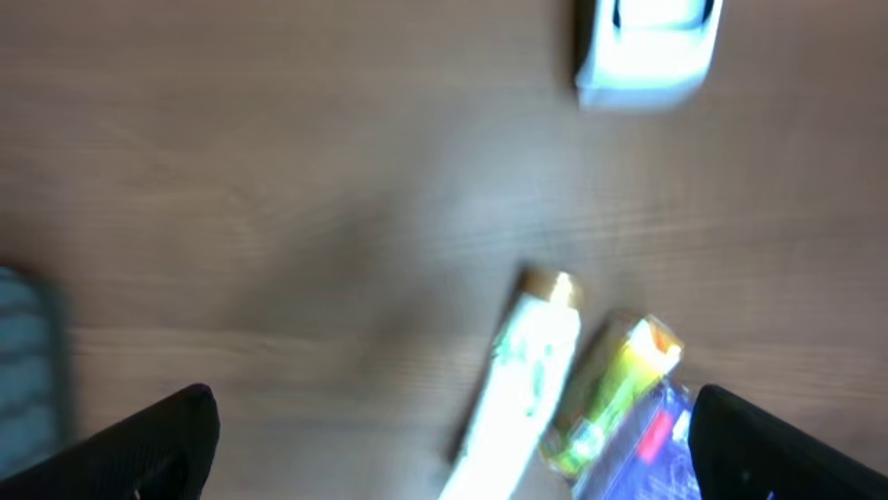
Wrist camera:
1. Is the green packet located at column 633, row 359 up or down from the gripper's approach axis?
down
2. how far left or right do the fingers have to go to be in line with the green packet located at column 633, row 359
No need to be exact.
14cm to the right
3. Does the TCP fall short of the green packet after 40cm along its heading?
no
